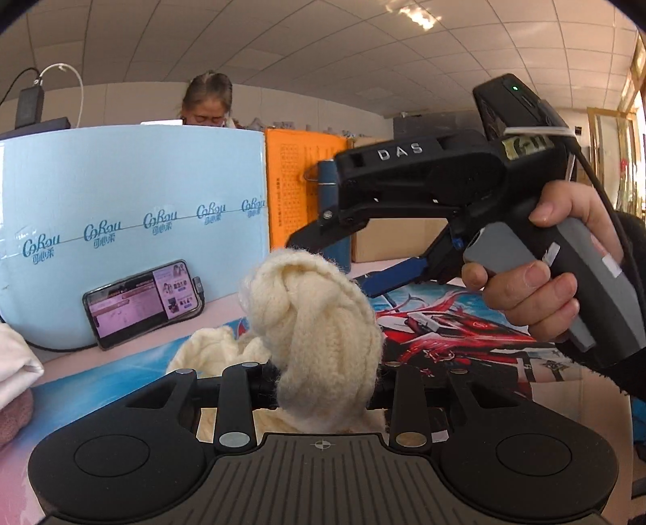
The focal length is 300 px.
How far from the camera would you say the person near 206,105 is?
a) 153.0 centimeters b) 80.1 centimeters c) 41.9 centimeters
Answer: b)
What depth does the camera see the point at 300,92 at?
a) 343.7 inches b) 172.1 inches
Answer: b)
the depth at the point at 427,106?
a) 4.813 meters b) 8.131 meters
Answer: a)
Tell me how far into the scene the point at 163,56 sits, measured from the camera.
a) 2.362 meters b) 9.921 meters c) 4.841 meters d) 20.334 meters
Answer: a)
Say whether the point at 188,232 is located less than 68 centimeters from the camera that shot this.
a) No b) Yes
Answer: b)
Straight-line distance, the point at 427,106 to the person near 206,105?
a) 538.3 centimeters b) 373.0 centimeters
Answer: a)
